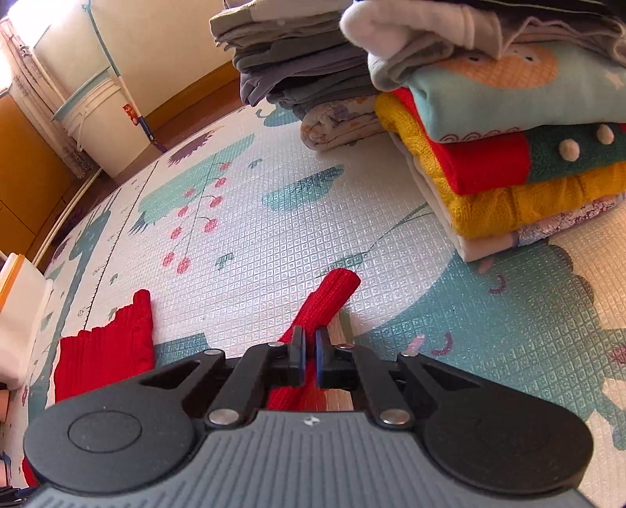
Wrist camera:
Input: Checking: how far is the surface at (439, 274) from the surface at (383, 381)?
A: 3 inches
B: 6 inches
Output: B: 6 inches
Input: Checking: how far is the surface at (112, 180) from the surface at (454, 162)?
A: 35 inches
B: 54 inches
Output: B: 54 inches
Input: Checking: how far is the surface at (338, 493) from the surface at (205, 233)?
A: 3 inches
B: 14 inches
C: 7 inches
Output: B: 14 inches
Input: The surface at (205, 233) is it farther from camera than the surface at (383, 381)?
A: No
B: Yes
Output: B: Yes
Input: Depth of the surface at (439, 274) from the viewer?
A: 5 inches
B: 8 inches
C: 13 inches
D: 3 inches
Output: B: 8 inches
